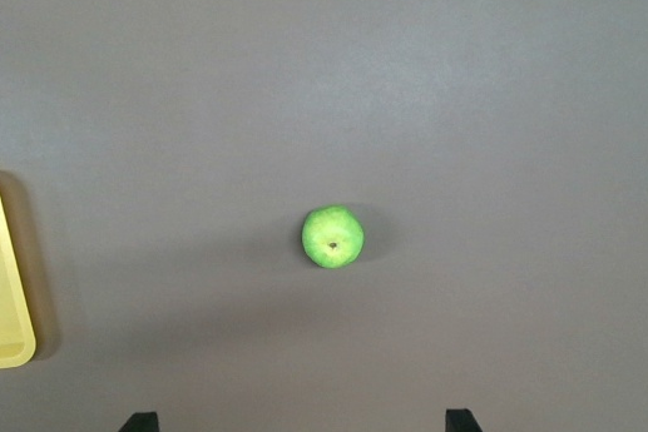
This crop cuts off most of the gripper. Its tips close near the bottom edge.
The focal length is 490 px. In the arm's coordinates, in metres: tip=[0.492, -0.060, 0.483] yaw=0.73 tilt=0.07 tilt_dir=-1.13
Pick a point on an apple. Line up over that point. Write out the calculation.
Apple: pixel (332, 237)
Going straight down, the gripper lands at: (329, 229)
Gap right in the picture ≈ 0.004 m
Gap up in the picture ≈ -0.009 m
Picture right, in the arm's axes = (cos(yaw), sin(yaw)) = (cos(0.73), sin(0.73)) = (0.745, 0.667)
Picture up, in the arm's axes = (-sin(yaw), cos(yaw)) = (-0.667, 0.745)
Move = gap right · picture right + gap up · picture up = 0.004 · (0.745, 0.667) + (-0.009) · (-0.667, 0.745) = (0.009, -0.004) m
Goal = tip + move = (0.492, -0.060) + (0.009, -0.004) = (0.501, -0.064) m
Distance to move = √(0.009² + (-0.004)²) = 0.010 m
Lined up to begin with (within 0.02 m)? 0.010 < 0.02, so yes
